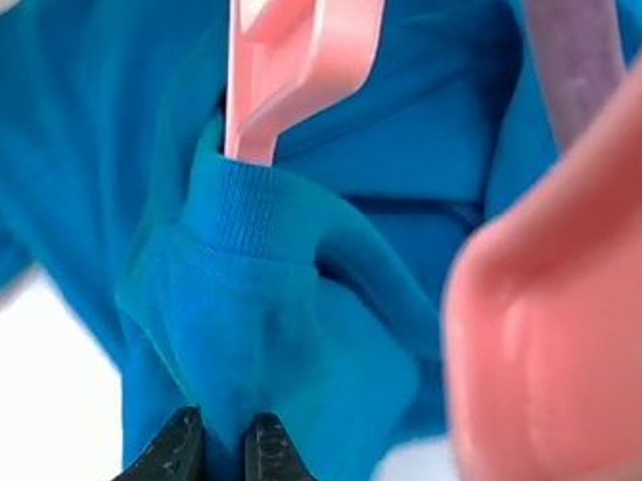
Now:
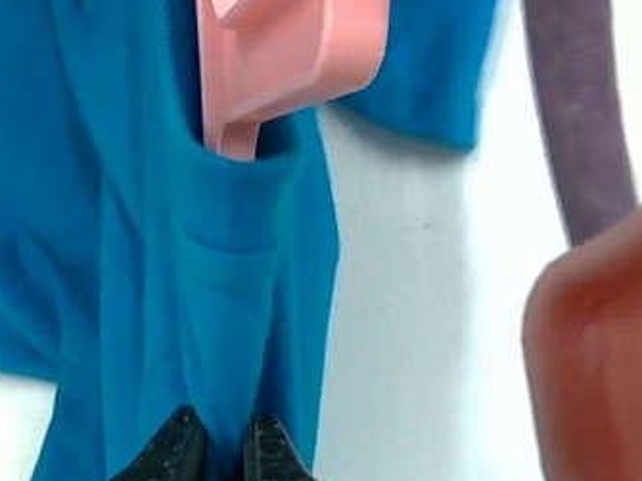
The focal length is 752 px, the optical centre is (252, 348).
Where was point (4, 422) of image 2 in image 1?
out of view
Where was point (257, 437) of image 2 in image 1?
on the gripper
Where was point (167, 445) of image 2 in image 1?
on the gripper
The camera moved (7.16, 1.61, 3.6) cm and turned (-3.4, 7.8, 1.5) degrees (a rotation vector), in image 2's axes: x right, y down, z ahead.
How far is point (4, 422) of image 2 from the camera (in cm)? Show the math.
In image 1: out of view, so can't triangulate
Estimated depth ≈ 30.2 cm
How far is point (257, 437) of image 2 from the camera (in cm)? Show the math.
In image 1: it moves with the camera, so can't triangulate
Estimated depth ≈ 12.4 cm
